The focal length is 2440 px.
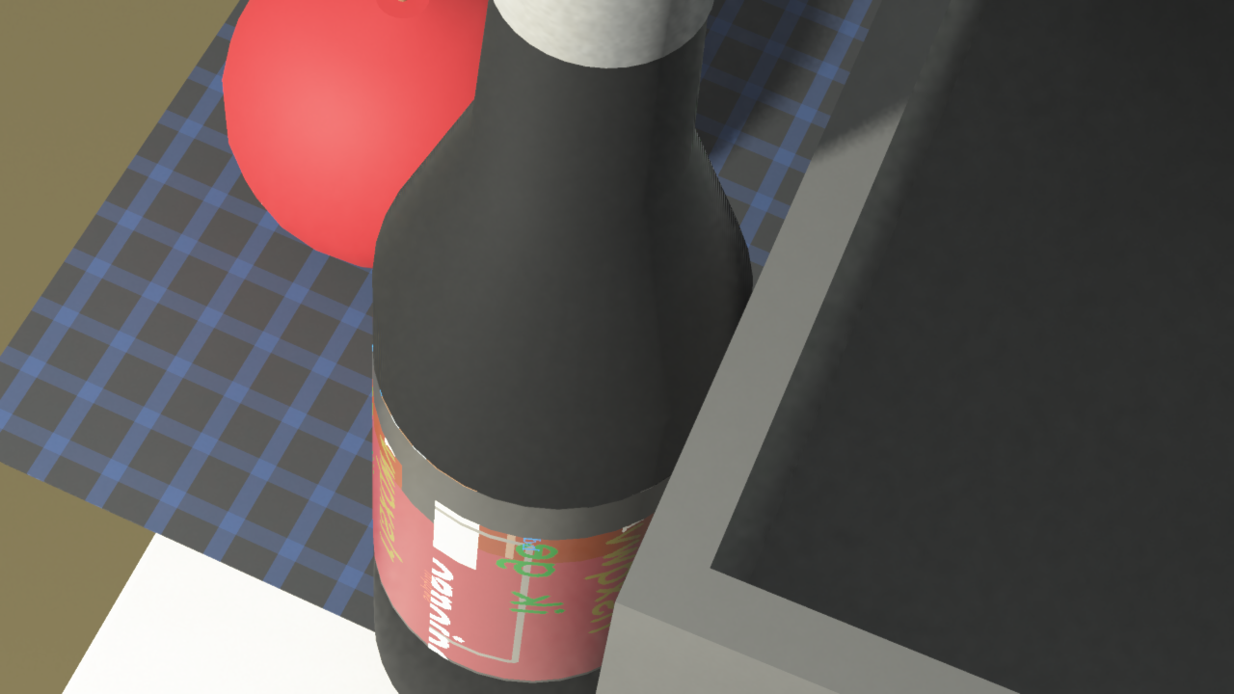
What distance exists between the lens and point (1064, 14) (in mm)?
590

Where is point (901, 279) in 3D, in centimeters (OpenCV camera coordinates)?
(6.4, -1.5, 54.9)

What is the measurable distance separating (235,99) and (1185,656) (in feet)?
0.751

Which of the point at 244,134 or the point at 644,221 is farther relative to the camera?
the point at 244,134

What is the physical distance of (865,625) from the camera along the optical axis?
0.507m

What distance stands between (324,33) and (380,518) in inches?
4.26

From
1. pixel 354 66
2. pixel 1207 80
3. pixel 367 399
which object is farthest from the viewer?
pixel 1207 80

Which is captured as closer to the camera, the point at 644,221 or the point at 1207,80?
the point at 644,221

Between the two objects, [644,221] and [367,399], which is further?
[367,399]

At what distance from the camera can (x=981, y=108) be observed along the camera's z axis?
1.885 ft

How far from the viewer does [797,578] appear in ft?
1.677

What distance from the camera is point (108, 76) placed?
5.128 ft

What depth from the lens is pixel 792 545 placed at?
0.515 m

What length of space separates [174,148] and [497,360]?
214mm

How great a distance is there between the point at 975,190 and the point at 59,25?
112.2cm

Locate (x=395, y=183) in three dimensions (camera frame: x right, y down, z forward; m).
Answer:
(-0.045, -0.033, 0.492)

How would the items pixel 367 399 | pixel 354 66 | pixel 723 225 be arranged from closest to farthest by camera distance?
1. pixel 723 225
2. pixel 354 66
3. pixel 367 399

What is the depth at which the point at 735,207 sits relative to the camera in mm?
558

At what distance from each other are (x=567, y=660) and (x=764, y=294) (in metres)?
0.122

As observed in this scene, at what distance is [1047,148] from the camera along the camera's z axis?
57.0cm

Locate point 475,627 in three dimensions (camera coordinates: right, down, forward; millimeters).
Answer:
(-25, 50, 437)

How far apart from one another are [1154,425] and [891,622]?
0.078 meters

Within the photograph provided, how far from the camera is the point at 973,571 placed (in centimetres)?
51.5
